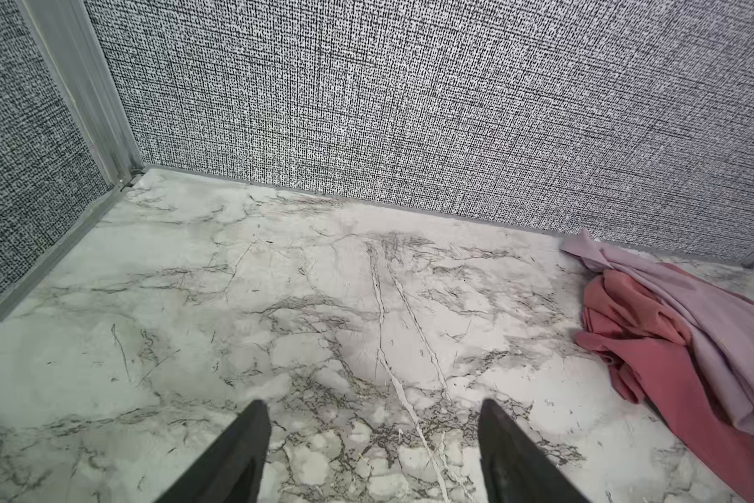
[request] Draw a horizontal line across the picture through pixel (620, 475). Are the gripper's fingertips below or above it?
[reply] Above.
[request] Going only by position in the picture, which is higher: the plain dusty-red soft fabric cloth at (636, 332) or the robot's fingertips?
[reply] The plain dusty-red soft fabric cloth at (636, 332).
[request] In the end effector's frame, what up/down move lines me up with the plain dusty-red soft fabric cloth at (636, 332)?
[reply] Down by 5.7 in.
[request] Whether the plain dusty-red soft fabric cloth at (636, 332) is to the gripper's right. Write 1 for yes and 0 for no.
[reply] 1
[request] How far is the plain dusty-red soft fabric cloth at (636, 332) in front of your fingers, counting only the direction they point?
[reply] Roughly 7.7 in.
